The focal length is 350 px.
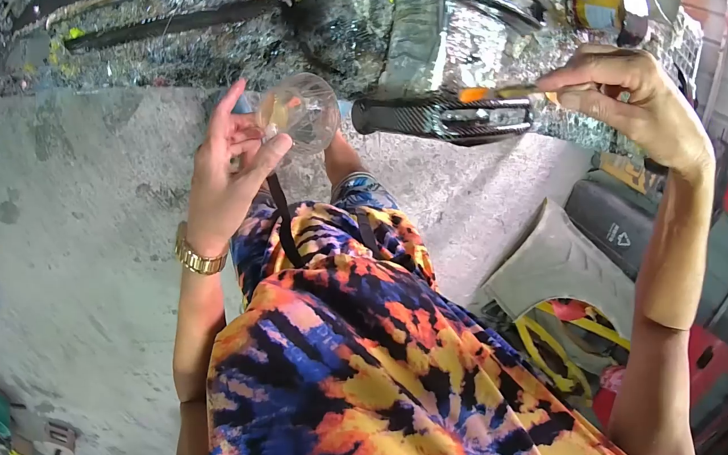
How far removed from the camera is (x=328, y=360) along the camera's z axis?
267mm

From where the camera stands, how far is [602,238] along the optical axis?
5.940 feet

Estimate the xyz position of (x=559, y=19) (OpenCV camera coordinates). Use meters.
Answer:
(0.408, -0.429, 0.551)

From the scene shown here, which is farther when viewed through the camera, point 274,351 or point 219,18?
point 219,18

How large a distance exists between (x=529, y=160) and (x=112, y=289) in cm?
213.3

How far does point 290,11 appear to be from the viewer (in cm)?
39.4

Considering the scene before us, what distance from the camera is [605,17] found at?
0.48 m

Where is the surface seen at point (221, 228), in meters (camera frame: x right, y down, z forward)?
(-0.125, 0.002, 0.290)

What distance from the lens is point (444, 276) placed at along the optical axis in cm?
198.5

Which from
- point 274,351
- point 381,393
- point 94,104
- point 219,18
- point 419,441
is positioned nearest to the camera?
point 419,441

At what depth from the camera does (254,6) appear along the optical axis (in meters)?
0.37

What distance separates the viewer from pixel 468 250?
1921 millimetres

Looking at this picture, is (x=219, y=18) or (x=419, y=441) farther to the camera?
(x=219, y=18)

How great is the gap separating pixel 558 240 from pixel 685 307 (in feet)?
6.05

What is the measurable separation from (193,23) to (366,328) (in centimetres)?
41.1

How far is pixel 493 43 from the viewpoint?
0.35 meters

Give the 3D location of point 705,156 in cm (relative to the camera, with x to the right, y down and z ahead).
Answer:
(24.4, -4.4, 15.5)

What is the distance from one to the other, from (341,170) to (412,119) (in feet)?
1.91

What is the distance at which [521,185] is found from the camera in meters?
1.85

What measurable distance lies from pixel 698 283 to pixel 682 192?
0.11 metres

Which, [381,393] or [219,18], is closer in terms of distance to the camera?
[381,393]

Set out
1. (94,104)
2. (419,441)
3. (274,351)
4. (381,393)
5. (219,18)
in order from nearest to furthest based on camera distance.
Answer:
1. (419,441)
2. (381,393)
3. (274,351)
4. (219,18)
5. (94,104)

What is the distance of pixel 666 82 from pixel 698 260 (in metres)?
0.17
